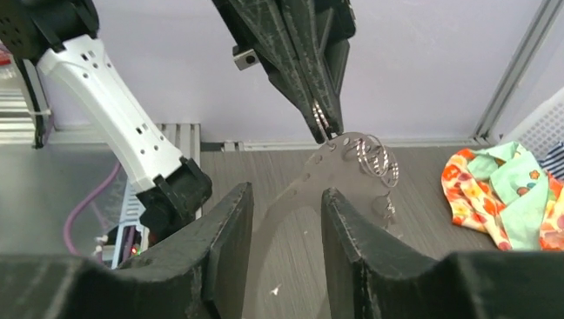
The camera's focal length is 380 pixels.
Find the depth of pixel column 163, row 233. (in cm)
around 51.0 centimetres
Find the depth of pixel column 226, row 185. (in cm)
around 70.2 centimetres
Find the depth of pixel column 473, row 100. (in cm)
around 91.1 centimetres
